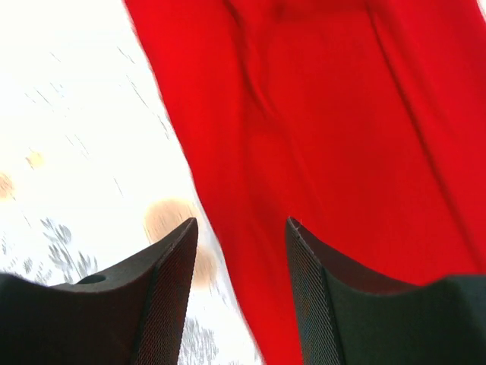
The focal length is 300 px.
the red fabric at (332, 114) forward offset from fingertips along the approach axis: 11.0 centimeters
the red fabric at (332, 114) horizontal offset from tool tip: 7.1 centimeters to the right
